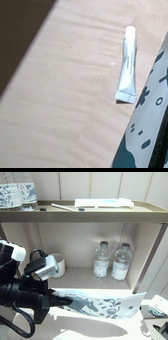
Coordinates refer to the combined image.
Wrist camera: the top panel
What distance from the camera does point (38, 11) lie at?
327mm

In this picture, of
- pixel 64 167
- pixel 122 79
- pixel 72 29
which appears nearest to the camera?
pixel 64 167

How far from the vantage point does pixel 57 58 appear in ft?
0.988

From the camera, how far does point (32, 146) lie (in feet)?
0.882

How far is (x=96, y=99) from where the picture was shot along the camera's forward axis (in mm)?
278

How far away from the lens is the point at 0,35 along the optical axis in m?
0.321

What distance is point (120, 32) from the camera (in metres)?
0.304

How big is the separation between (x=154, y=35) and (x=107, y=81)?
0.066 m

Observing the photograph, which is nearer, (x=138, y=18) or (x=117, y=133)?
(x=117, y=133)

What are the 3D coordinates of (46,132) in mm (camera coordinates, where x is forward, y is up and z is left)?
(272, -42, 31)

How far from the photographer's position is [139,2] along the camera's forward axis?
31.5 cm

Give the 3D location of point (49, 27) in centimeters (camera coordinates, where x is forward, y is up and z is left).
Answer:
(31.7, 5.2, 3.0)

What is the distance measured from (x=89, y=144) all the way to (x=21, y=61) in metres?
0.102

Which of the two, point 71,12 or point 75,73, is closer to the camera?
point 75,73

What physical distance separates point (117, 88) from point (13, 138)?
0.097m

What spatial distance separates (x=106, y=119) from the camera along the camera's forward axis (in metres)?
0.268

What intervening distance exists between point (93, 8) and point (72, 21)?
25 mm
